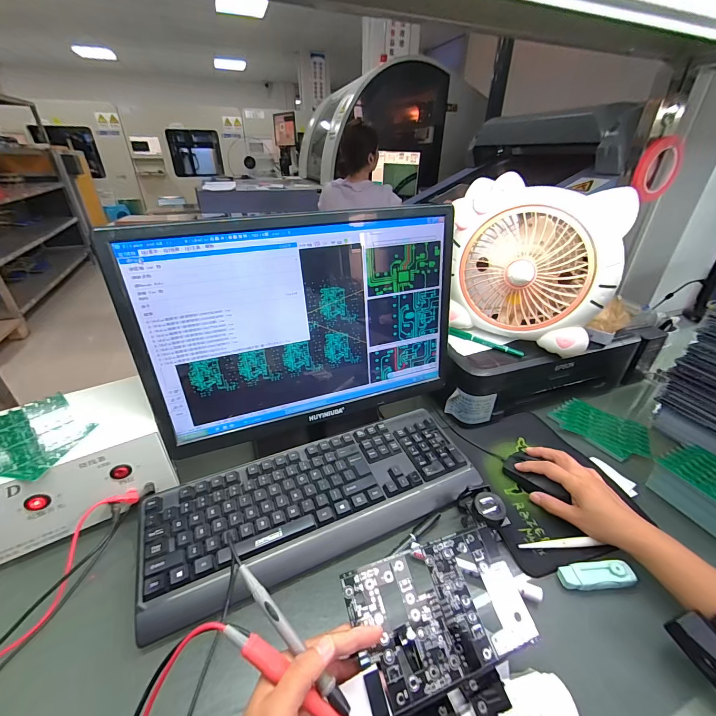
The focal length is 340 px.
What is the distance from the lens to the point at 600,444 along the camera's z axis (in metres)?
0.55

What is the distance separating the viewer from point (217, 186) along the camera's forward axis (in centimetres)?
240.3

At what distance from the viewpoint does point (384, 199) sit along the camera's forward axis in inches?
65.28

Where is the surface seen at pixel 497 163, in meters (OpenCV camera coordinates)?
(0.859, -1.193, 2.065)

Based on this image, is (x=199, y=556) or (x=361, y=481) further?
(x=361, y=481)

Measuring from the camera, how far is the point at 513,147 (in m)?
1.96

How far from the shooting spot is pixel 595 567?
38.1 centimetres

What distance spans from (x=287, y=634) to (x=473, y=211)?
0.59 metres

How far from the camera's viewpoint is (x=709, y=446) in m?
0.52

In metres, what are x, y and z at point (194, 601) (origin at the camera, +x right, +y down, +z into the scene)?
(-0.171, 0.255, 0.351)

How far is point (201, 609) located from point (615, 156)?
6.587 ft

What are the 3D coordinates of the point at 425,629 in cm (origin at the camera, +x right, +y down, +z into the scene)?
(5.9, 24.0, 29.6)

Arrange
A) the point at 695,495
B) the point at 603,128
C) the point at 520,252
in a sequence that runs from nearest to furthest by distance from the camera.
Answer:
1. the point at 695,495
2. the point at 520,252
3. the point at 603,128

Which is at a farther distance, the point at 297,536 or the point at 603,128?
the point at 603,128

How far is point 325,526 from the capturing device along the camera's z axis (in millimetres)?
415

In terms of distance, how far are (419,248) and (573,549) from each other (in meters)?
0.43

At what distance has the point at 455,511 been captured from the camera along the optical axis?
0.45 meters

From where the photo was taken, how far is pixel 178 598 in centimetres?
34.9

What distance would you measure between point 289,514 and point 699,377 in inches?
25.08

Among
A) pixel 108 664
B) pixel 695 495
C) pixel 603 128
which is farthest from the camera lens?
pixel 603 128

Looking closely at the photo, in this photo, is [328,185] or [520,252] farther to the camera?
[328,185]

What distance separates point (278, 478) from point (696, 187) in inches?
68.42

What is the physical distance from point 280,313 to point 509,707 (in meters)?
0.45
